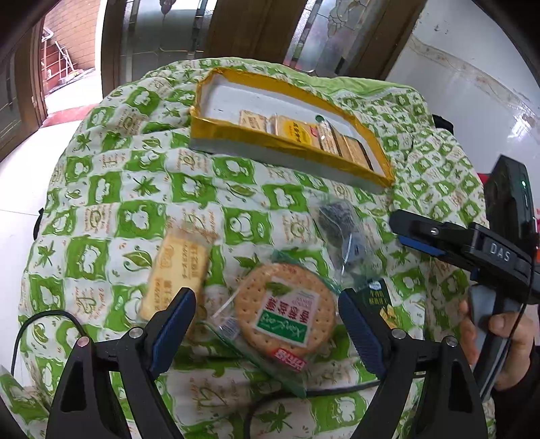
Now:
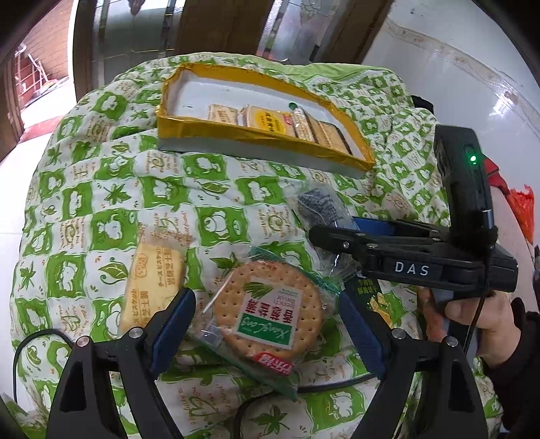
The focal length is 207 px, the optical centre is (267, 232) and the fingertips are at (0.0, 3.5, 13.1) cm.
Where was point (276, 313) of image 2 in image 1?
[293, 313]
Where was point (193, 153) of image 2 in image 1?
[223, 156]
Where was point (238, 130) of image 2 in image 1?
[268, 137]
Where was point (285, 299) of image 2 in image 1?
[302, 300]
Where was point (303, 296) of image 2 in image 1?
[319, 299]
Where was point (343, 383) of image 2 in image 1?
[348, 388]
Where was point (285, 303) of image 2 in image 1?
[303, 304]
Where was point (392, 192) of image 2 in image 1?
[408, 209]
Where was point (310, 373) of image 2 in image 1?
[317, 375]
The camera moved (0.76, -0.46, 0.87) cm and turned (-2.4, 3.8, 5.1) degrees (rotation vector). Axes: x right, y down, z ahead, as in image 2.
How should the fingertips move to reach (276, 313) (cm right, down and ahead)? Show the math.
Match in image 1: (293, 313)
Lens distortion: small
Corrected for the turn = (293, 313) rotated by (2.4, -3.8, -5.1) degrees = (285, 301)
Disparity in y = 301 - 313 = -12 px
Pixels from centre = 301 - 232 = 69 px
Depth = (focal length · move down - pixels from centre · move ahead) / disparity = (207 · (-0.46) - 69 · 0.87) / (-12) = (-95.22 - 60.03) / (-12) = -155.25 / (-12) = 12.9 cm
Right of the camera ≈ 0.6 cm
Down from the camera ≈ 5.3 cm
Offset = (right, down, depth) - fingertips = (0.6, 5.3, 12.9) - (0.0, 3.5, 13.1) = (0.6, 1.8, -0.2) cm
Between the fingers? maybe
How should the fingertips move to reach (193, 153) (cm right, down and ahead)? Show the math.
Match in image 1: (223, 156)
Lens distortion: too large to triangulate
Depth ≈ 19.8 cm
Right of the camera ≈ -7.7 cm
Down from the camera ≈ -8.4 cm
Offset = (right, down, depth) - fingertips = (-7.7, -8.4, 19.8) - (0.0, 3.5, 13.1) = (-7.7, -11.9, 6.7) cm
Between the fingers? no
